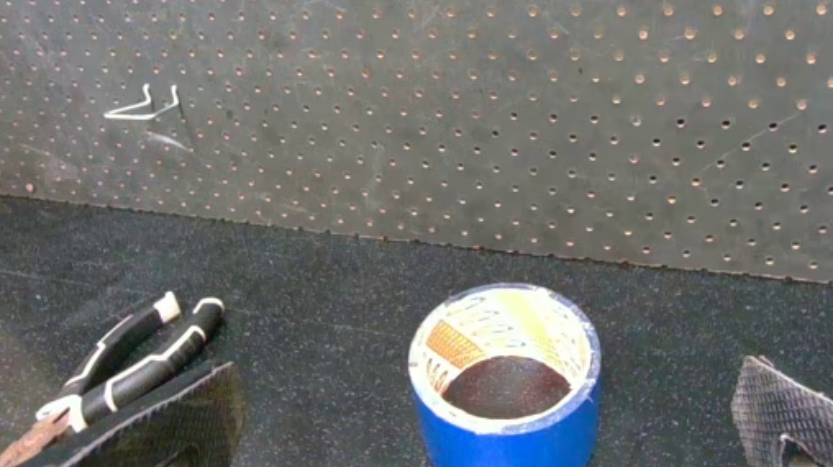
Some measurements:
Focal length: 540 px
[request] Suppose the tape roll near (527, 453) is pushed on its right side, camera view. Does it slide toward the pliers near (95, 394)?
[reply] Yes
[request] Sweeping right in the camera image, does the gripper travel away from or toward the pliers near (95, 394)?
[reply] Away from
